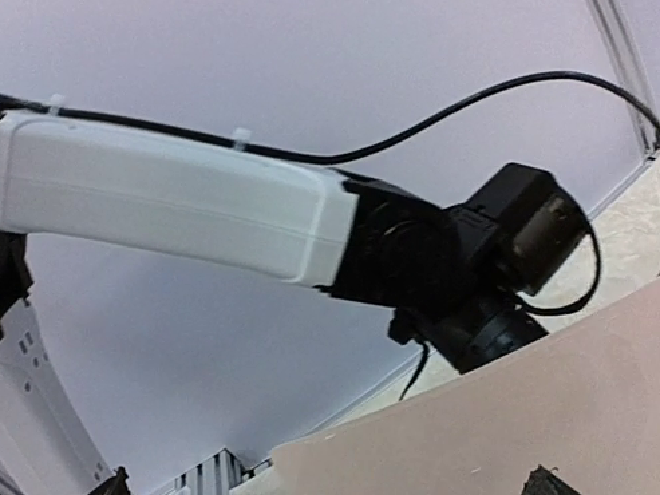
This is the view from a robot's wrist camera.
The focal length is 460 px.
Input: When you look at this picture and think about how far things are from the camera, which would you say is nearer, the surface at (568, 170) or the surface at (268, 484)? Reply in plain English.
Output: Looks like the surface at (268, 484).
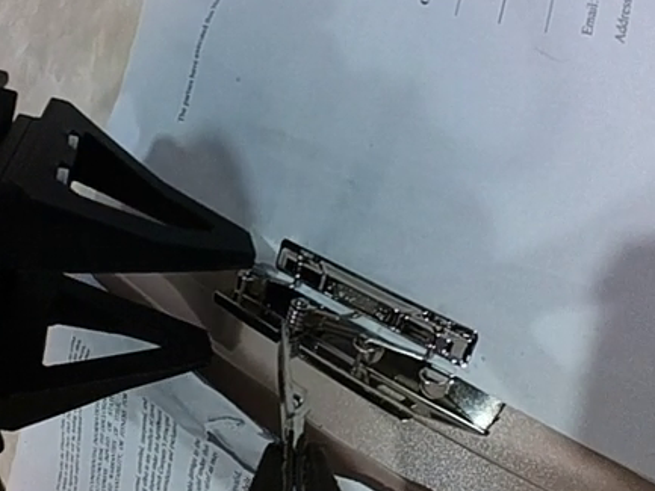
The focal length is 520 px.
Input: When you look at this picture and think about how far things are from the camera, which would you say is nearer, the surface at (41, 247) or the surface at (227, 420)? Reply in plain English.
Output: Looks like the surface at (41, 247).
